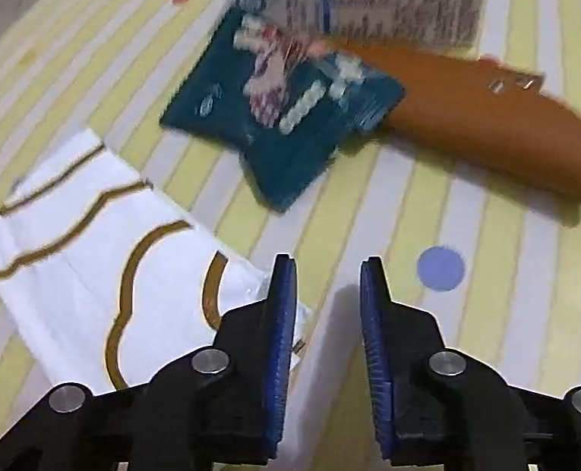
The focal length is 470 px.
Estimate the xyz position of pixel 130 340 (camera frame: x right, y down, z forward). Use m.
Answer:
(-0.046, 0.032, 0.129)

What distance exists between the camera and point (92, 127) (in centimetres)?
18.5

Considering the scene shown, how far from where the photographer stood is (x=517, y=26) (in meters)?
0.185

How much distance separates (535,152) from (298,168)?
77mm

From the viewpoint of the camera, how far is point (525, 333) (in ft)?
0.410

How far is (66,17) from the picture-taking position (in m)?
0.234

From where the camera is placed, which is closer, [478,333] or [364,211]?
[478,333]

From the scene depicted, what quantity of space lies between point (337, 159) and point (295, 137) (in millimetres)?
20

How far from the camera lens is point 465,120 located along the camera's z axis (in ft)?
0.471

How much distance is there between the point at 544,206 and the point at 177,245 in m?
0.121

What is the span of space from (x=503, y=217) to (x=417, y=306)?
0.140ft

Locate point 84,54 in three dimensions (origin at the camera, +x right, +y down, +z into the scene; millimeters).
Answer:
(-108, -88, 211)

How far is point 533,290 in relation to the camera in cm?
13.0

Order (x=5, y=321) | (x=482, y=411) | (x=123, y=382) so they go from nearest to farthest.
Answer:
1. (x=482, y=411)
2. (x=123, y=382)
3. (x=5, y=321)

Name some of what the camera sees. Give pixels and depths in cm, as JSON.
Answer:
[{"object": "striped table", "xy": [551, 326], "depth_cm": 12.4}, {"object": "brown case", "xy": [497, 129], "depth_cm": 13.8}, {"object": "teal snack wrapper", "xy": [277, 106], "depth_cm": 15.4}]

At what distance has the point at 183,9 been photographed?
21.8cm

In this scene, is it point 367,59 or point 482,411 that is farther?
point 367,59

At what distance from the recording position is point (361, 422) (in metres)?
0.121
